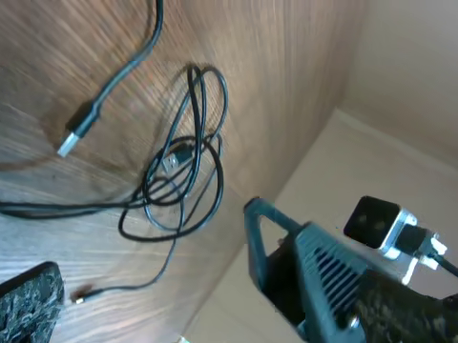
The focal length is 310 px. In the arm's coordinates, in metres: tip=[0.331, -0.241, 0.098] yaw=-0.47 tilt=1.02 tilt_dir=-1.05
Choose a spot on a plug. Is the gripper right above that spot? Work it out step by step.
Plug: pixel (79, 131)
Spot straight below the gripper: (7, 125)
Error right in the picture ≈ 0.027 m
Error up in the picture ≈ -0.024 m
Picture right, in the arm's axes = (cos(yaw), sin(yaw)) = (cos(-0.47), sin(-0.47)) = (0.892, -0.453)
Picture up, in the arm's axes = (-sin(yaw), cos(yaw)) = (0.453, 0.892)
Move = error right * picture right + error up * picture up = 0.027 * (0.892, -0.453) + (-0.024) * (0.453, 0.892) = (0.013, -0.034) m
Target = tip + move = (0.331, -0.241) + (0.013, -0.034) = (0.344, -0.275) m
Distance to move = sqrt(0.013^2 + (-0.034)^2) = 0.036 m
Lined up (within 0.02 m)? 0.036 >= 0.02, so no
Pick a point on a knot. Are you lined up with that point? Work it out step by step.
Knot: pixel (185, 167)
Spot straight below the gripper: (7, 125)
Error right in the picture ≈ 0.105 m
Error up in the picture ≈ -0.140 m
Picture right, in the arm's axes = (cos(yaw), sin(yaw)) = (cos(-0.47), sin(-0.47)) = (0.892, -0.453)
Picture up, in the arm's axes = (-sin(yaw), cos(yaw)) = (0.453, 0.892)
Move = error right * picture right + error up * picture up = 0.105 * (0.892, -0.453) + (-0.140) * (0.453, 0.892) = (0.030, -0.172) m
Target = tip + move = (0.331, -0.241) + (0.030, -0.172) = (0.361, -0.413) m
Distance to move = sqrt(0.030^2 + (-0.172)^2) = 0.175 m
Lined up (within 0.02 m)? 0.175 >= 0.02, so no
